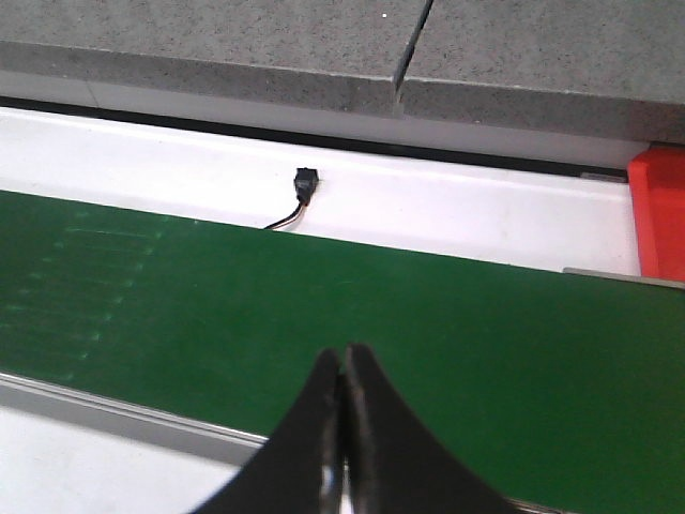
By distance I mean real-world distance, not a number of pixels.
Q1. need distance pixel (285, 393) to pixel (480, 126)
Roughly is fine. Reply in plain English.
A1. That's roughly 31cm.

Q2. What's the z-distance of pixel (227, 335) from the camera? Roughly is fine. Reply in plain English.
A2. It's roughly 34cm from the lens.

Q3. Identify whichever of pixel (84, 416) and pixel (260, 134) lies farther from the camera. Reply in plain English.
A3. The farther one is pixel (260, 134).

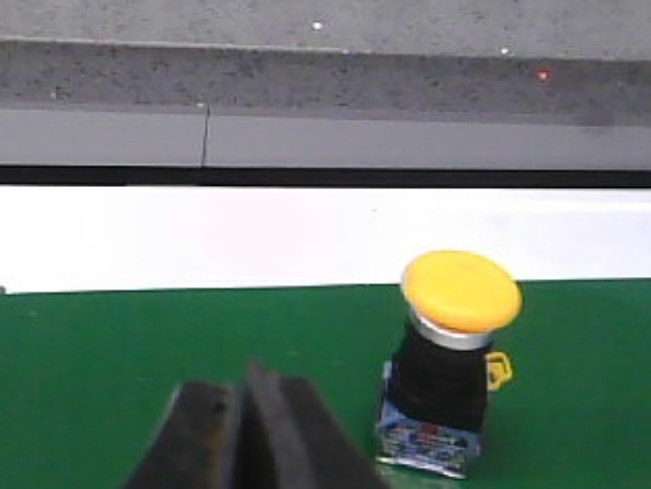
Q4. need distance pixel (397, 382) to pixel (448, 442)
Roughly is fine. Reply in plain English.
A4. That's roughly 3cm.

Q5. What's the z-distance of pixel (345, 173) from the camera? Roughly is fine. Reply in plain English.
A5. It's roughly 65cm from the lens.

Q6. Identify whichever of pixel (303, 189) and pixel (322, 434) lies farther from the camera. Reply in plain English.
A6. The farther one is pixel (303, 189).

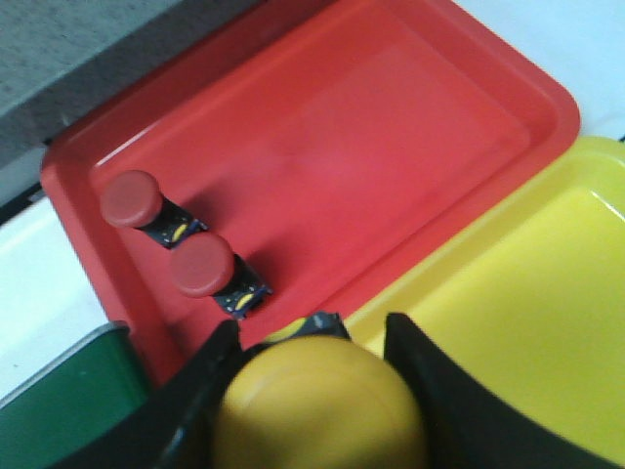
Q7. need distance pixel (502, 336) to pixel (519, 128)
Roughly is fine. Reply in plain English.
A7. That's roughly 15cm.

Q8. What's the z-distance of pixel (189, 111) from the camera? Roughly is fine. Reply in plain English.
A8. It's roughly 41cm from the lens.

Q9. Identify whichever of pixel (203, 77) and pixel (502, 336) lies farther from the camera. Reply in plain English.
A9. The farther one is pixel (203, 77).

